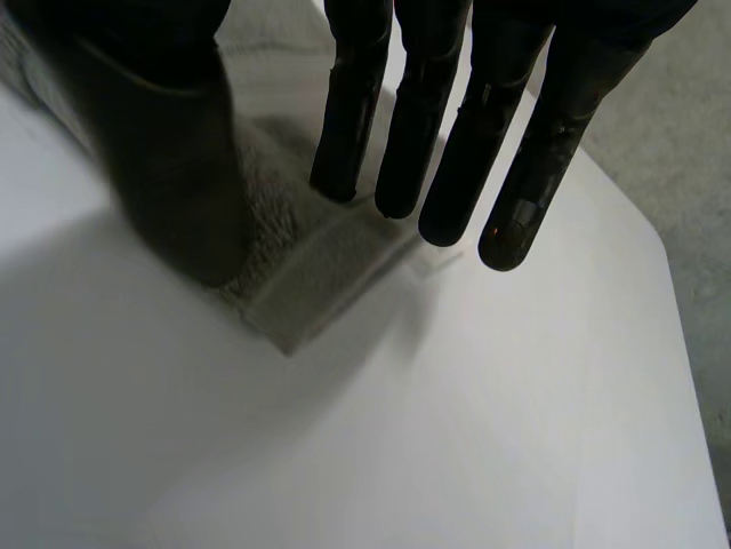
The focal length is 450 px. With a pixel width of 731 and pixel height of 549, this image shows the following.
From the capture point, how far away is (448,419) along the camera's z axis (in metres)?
0.169

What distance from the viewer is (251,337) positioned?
13.3cm

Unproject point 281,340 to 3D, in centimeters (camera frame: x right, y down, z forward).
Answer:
(-2.5, 2.1, 13.9)

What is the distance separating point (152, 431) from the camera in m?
0.105

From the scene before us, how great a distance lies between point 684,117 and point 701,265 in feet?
0.670

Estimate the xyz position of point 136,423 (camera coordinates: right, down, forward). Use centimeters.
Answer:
(-5.2, 3.5, 10.4)

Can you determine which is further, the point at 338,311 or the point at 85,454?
the point at 338,311

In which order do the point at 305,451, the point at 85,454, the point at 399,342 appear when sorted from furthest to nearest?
the point at 399,342, the point at 305,451, the point at 85,454

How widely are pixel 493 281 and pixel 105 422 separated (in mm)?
194

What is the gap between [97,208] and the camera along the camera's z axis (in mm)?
123

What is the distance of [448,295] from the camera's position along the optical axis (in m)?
0.211

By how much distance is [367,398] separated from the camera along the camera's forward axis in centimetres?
15.0

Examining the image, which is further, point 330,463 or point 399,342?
point 399,342

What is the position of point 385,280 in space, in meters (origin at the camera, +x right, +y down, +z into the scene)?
(0.010, 0.004, 0.182)

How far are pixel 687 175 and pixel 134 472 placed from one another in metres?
0.682

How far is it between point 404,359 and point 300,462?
0.199 ft

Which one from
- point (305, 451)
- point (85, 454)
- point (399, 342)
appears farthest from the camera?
point (399, 342)

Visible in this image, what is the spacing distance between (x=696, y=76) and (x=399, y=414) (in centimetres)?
59.5

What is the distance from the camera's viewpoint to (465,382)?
187 mm

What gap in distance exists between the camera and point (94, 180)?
12.6 centimetres

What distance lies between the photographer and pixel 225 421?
0.383 feet

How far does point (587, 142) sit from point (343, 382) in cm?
58.8

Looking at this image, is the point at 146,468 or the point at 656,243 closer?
the point at 146,468
